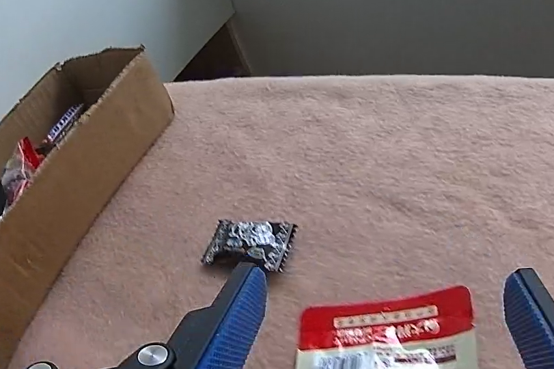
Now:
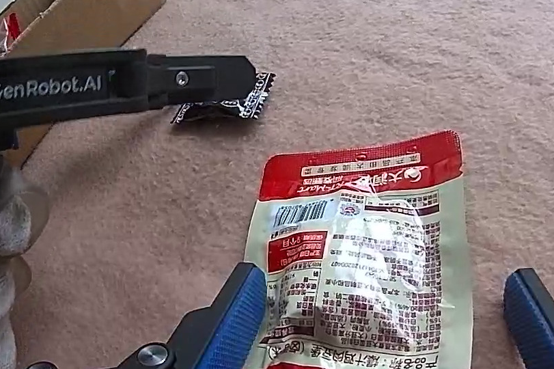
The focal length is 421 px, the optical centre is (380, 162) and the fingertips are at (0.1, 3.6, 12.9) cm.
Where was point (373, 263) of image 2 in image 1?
out of view
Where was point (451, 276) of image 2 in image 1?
out of view
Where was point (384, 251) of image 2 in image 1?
out of view
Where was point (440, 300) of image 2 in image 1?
out of view
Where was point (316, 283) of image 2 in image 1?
out of view
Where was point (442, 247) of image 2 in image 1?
out of view
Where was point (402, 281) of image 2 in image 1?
out of view
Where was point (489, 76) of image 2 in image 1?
[492, 222]
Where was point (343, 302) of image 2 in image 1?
out of view
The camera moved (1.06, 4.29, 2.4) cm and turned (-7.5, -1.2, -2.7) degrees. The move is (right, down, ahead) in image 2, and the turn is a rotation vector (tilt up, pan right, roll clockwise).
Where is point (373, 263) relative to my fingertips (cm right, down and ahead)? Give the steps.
Match in image 1: out of view, so can't triangulate
Estimated depth ≈ 12.0 cm
Right of the camera = (x − centre x) × depth / focal length = (373 − 380) × 12.0 / 421 = -0.2 cm
Down from the camera = (y − centre y) × depth / focal length = (263 − 162) × 12.0 / 421 = 2.9 cm
Offset = (right, down, depth) − fingertips = (-0.2, 2.9, 12.0) − (0.1, 3.6, 12.9) = (-0.3, -0.7, -0.9) cm
Between the fingers? yes
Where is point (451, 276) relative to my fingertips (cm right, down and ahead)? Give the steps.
Match in image 1: out of view, so can't triangulate
Estimated depth ≈ 11.5 cm
Right of the camera = (x − centre x) × depth / focal length = (451 − 380) × 11.5 / 421 = 1.9 cm
Down from the camera = (y − centre y) × depth / focal length = (276 − 162) × 11.5 / 421 = 3.1 cm
Offset = (right, down, depth) − fingertips = (1.9, 3.1, 11.5) − (0.1, 3.6, 12.9) = (1.8, -0.5, -1.4) cm
Between the fingers? yes
